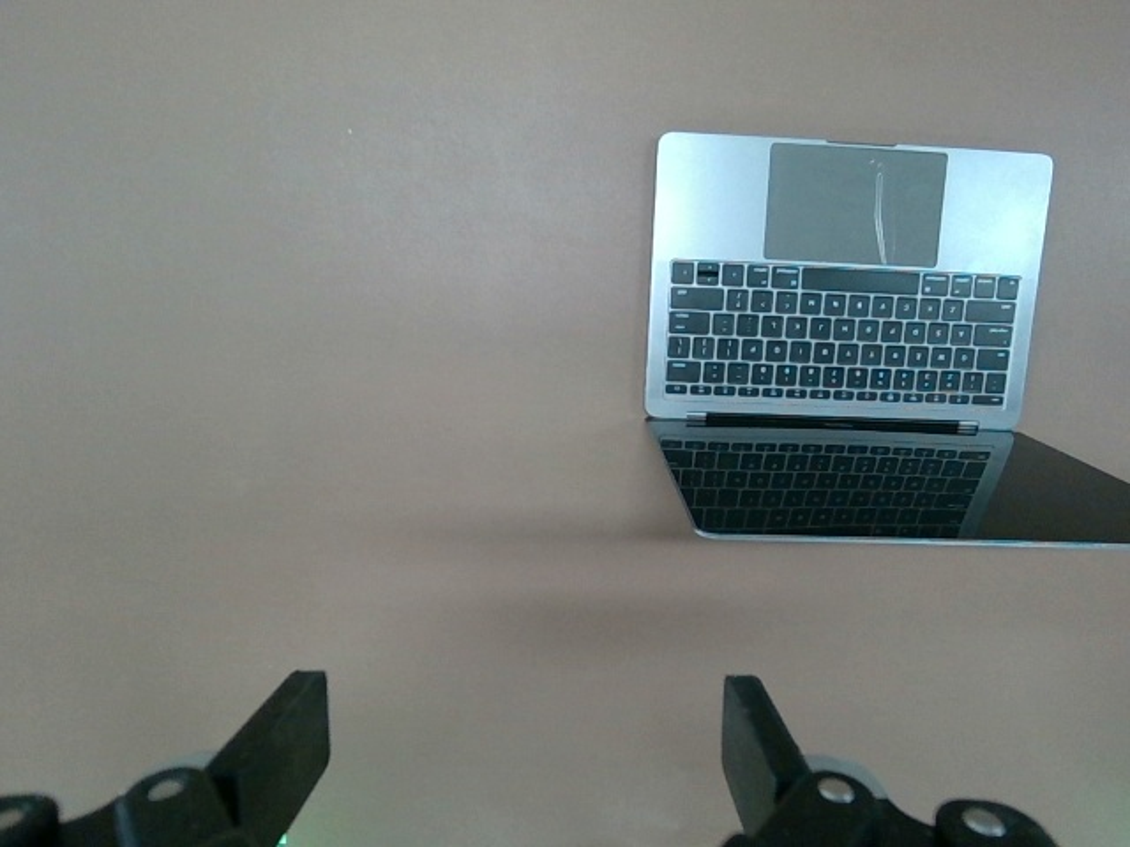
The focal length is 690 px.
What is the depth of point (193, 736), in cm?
55.6
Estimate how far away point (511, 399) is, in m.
0.526
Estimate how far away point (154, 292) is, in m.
0.503
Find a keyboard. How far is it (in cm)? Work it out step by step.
Pixel: (754, 327)
Edges: (667, 328), (1013, 344)
Apparent span = sqrt((1013 - 667)**2 + (344 - 328)**2) = 346 px
Actual span ~ 27.3 cm
Distance from the camera = focal length * actual span / apparent span = 690 * 27.3 / 346 = 54.4 cm
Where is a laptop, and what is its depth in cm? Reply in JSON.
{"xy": [844, 290], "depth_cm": 51.8}
